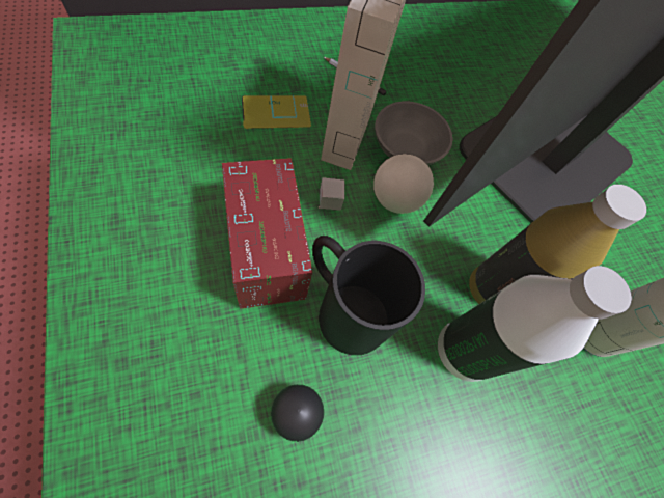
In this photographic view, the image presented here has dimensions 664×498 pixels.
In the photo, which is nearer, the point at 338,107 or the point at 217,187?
the point at 338,107

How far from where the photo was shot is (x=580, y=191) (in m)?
0.51

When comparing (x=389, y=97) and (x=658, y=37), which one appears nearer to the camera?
(x=658, y=37)

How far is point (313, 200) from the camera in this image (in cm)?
45.6

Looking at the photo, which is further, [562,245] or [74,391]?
[74,391]

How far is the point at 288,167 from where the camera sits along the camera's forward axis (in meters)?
0.38

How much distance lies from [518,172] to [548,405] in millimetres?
283

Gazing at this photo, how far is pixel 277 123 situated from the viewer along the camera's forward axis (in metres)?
0.50

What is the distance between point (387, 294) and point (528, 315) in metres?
0.14

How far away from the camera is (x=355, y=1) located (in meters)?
0.31

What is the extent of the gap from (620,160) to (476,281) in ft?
1.04

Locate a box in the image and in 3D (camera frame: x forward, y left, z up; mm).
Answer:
(359, 75), at (360, -26, 162)

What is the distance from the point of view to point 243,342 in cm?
37.6

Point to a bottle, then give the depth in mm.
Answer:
(560, 242), 308 mm

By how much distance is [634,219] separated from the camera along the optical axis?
10.61 inches

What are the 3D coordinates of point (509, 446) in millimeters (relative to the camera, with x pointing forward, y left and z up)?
(369, -169, -188)

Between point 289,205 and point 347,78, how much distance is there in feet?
0.44

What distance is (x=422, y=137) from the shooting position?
516 mm

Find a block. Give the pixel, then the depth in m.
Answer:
(332,194), 0.433 m

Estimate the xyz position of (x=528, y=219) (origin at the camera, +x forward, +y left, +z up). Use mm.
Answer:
(483, -245, 37)
